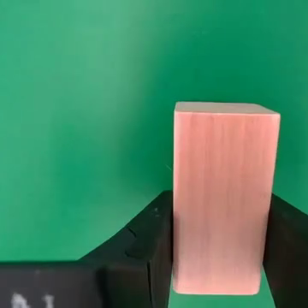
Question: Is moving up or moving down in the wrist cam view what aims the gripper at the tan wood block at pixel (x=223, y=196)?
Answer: up

